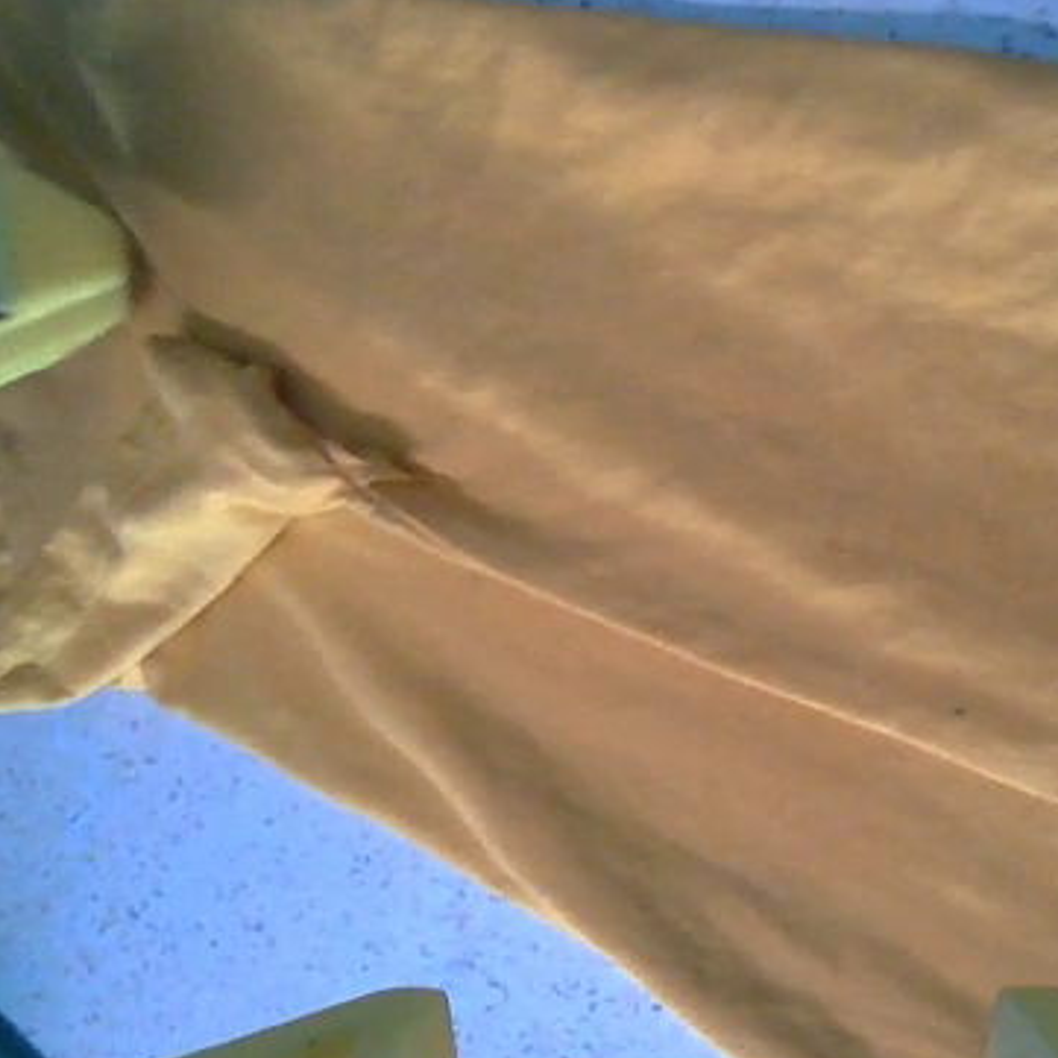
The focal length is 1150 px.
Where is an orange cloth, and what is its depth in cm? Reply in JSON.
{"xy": [909, 531], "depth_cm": 21.4}
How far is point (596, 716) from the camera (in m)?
0.263
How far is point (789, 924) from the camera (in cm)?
24.2
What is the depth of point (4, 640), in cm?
35.9
